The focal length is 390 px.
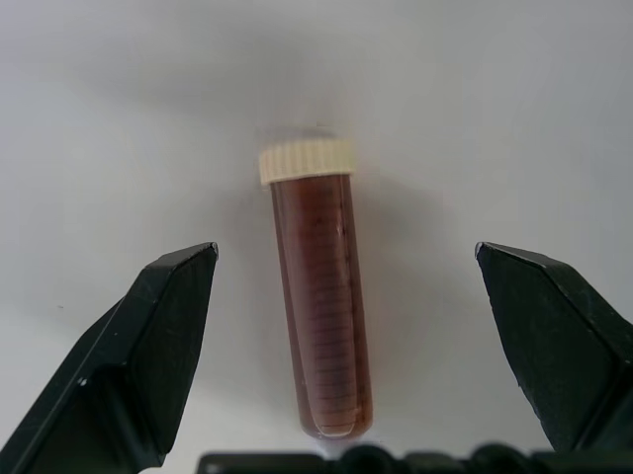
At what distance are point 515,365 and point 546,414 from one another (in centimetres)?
1.2

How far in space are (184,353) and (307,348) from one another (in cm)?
6.2

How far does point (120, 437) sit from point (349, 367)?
3.25 inches

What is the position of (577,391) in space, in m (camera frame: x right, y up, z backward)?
(0.045, -0.027, -0.066)

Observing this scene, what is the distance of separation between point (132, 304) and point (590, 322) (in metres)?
0.077

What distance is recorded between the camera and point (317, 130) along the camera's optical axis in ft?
0.470

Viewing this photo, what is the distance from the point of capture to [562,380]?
2.75 inches

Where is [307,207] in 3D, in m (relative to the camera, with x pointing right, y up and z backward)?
(-0.003, 0.010, -0.126)

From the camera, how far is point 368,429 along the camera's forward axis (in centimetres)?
13.4

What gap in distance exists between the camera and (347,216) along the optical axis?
0.129 m

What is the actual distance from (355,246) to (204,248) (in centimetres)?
5.8

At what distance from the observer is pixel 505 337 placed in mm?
88

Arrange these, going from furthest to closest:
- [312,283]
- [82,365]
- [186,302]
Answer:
[312,283] > [186,302] > [82,365]

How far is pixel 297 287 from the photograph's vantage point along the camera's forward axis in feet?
0.427

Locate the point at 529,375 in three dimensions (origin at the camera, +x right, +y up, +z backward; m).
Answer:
(0.044, -0.029, -0.080)

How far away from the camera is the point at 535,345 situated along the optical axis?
7.7 centimetres

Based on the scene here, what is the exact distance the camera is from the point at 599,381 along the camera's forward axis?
6.2 centimetres

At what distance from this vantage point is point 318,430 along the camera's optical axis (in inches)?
5.22

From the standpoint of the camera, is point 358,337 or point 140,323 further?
point 358,337

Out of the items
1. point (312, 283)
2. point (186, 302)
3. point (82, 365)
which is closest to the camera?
point (82, 365)

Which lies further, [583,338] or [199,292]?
[199,292]

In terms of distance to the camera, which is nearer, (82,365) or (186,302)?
(82,365)

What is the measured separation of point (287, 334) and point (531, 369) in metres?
0.088
